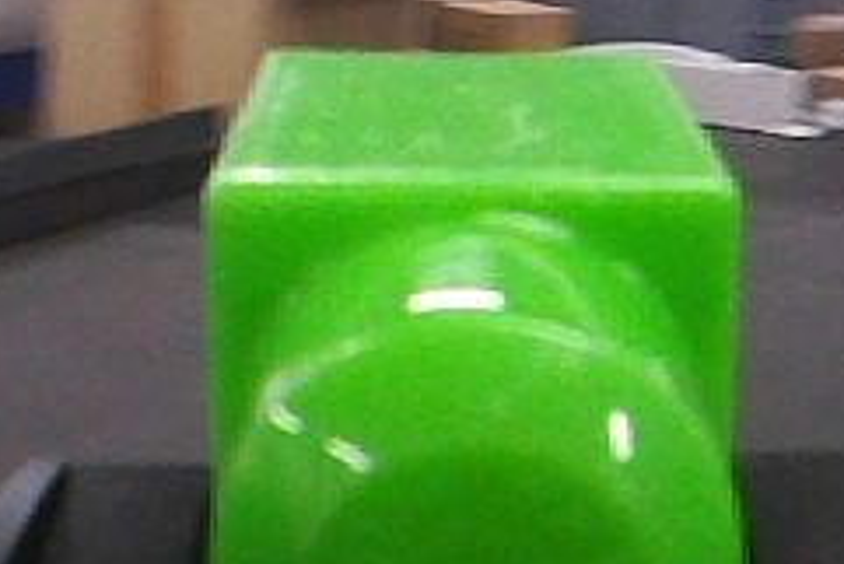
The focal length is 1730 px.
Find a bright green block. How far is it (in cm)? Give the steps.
Pixel: (471, 250)
Edges: (214, 525), (736, 520)
Size in the image = √((736 − 214)² + (525 − 520)²) = 522 px
Physical size ≈ 2.9 cm
Distance = focal length × physical size / size in the image = 1730 × 2.9 / 522 = 9.6 cm
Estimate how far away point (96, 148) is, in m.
1.599
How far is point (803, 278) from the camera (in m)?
1.523
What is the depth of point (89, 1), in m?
1.812
